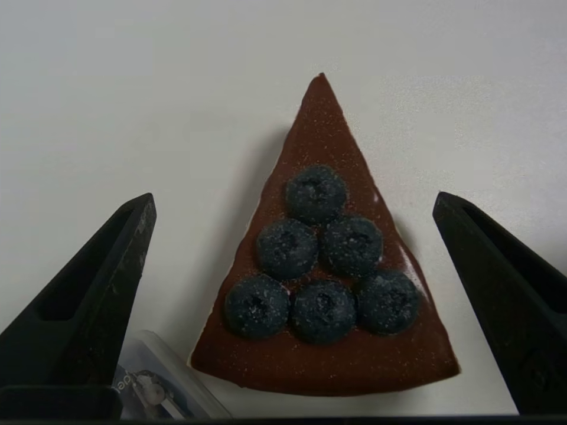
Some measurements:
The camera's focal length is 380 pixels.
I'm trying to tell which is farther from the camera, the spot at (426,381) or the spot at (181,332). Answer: The spot at (181,332).
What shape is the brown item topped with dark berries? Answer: A triangular wedge
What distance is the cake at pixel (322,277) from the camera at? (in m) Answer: ~0.098 m.
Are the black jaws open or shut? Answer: Open
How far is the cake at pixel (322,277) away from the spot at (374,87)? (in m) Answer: ~0.092 m.
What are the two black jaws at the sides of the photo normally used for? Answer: They are used for gripping and picking up objects.
